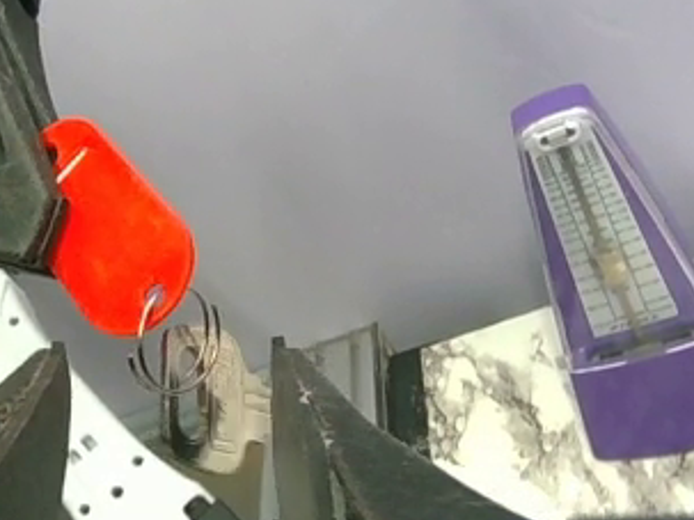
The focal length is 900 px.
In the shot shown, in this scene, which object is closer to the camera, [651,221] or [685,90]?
[651,221]

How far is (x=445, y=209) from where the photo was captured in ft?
2.136

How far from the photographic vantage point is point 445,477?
9.5cm

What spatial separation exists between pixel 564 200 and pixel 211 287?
0.317 meters

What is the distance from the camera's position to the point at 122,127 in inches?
23.98

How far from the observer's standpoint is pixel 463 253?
0.674 metres

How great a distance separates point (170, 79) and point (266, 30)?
0.240ft

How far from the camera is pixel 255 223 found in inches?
25.93

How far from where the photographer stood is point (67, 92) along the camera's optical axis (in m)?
0.593

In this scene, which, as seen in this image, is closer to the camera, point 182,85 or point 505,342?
point 182,85

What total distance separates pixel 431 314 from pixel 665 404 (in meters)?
0.232

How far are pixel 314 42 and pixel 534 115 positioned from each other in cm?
17.4

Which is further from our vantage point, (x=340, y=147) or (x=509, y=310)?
(x=509, y=310)

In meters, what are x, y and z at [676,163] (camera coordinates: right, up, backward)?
(0.214, 0.063, -0.628)

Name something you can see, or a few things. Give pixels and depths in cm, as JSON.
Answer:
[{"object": "red tag", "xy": [115, 230], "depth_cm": 14.2}]

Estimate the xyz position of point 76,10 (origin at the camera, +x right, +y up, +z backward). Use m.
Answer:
(-0.173, 0.161, -0.557)

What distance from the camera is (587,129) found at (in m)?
0.446

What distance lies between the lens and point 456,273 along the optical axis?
0.686 metres
